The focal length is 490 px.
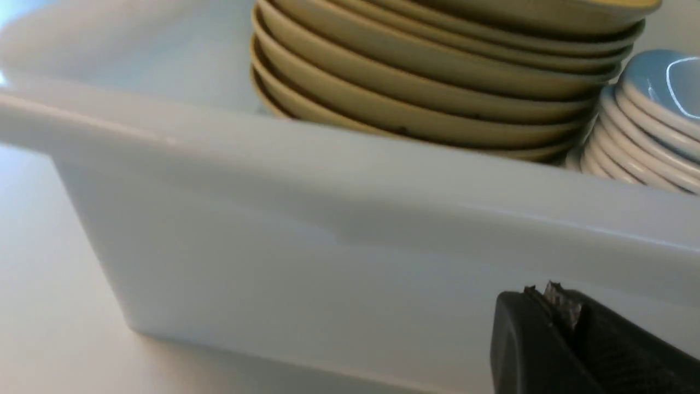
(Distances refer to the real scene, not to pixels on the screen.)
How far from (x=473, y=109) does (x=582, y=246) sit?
0.115 meters

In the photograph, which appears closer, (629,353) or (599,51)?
(629,353)

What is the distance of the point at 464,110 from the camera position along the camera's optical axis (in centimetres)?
23.2

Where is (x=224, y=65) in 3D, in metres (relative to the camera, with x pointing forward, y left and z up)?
(0.317, 0.082, 0.088)

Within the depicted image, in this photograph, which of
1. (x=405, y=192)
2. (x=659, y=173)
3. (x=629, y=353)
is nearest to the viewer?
(x=629, y=353)

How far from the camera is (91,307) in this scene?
26.8 cm

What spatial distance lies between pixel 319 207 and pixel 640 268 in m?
0.088

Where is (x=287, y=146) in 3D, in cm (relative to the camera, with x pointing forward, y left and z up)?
(13.8, 1.8, 1.6)

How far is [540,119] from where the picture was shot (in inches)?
9.56

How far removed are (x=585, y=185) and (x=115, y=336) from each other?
0.764 feet

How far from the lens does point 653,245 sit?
5.08 inches

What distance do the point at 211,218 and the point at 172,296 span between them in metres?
0.065

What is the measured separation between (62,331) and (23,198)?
0.388 feet

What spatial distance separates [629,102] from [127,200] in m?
0.208

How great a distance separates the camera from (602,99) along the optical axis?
231 mm

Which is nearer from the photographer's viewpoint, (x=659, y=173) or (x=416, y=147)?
(x=416, y=147)

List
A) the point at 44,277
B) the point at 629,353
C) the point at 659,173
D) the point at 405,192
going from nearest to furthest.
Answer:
the point at 629,353 → the point at 405,192 → the point at 659,173 → the point at 44,277

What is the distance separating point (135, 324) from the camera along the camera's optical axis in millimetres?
248

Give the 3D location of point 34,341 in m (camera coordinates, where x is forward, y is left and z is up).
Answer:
(0.247, 0.158, -0.069)

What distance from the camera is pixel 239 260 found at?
19.1cm

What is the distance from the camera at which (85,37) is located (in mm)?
207

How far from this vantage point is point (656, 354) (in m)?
0.089

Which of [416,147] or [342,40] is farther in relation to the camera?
[342,40]
